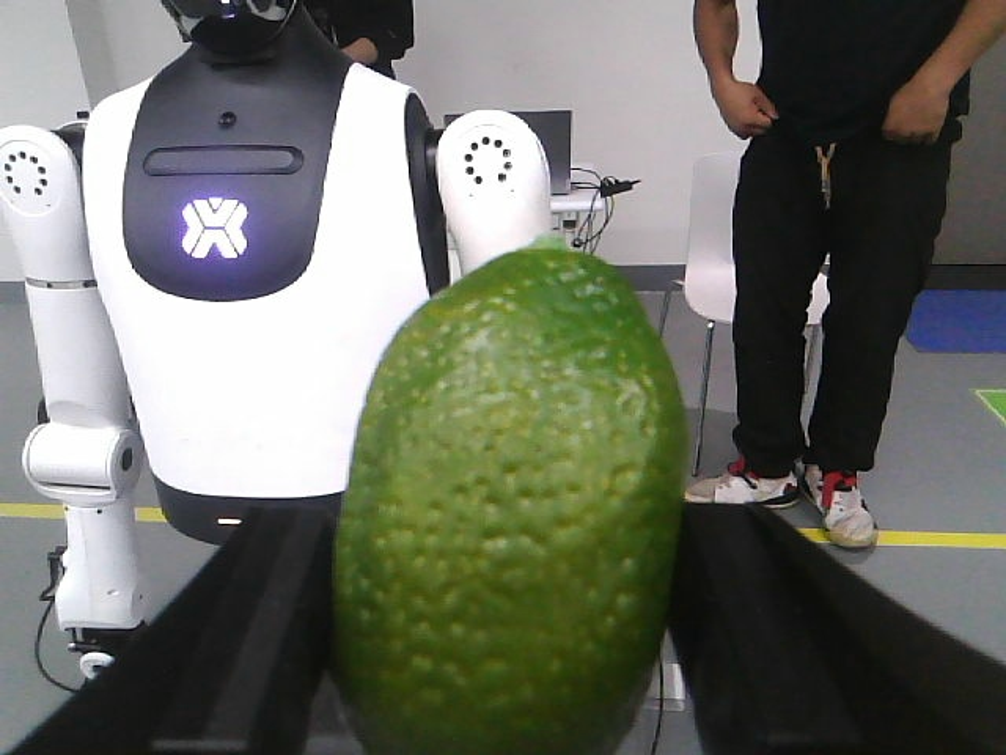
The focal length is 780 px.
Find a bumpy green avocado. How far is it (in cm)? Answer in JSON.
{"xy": [511, 521], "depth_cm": 9.6}
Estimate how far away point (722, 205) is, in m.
2.452
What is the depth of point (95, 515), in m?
0.871
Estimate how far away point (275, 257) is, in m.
0.640
